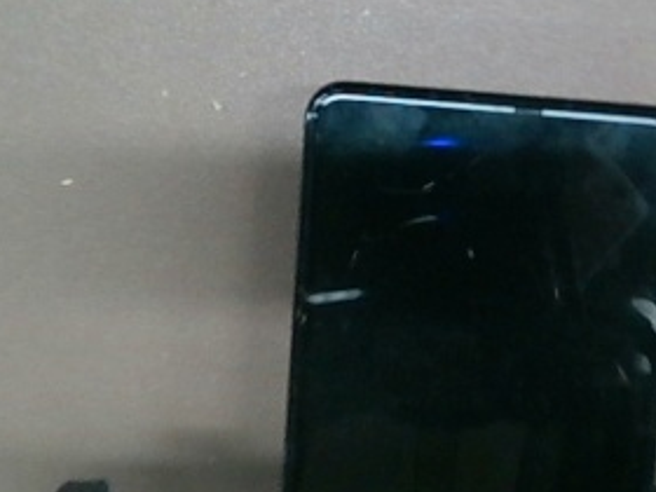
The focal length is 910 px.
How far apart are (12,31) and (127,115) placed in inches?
1.07

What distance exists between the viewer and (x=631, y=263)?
0.152 metres

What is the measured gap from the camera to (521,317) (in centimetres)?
15.6

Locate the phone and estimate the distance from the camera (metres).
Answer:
(474,401), 0.160 metres

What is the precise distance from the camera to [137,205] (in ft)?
0.601

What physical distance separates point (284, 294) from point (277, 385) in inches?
0.74

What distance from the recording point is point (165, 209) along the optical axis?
183 mm

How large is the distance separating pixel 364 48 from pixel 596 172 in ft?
0.166

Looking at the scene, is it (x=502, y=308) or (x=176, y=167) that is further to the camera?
(x=176, y=167)

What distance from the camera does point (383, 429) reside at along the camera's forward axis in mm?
164

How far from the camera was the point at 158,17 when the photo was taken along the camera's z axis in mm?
176

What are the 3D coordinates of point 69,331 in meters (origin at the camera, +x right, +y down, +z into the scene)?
(-0.051, 0.017, 0.190)

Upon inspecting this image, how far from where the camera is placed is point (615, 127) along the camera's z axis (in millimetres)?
149

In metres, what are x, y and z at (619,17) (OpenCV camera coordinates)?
(0.055, -0.043, 0.163)

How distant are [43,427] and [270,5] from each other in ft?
0.317

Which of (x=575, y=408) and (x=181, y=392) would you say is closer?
(x=575, y=408)

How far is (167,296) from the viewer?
0.186m
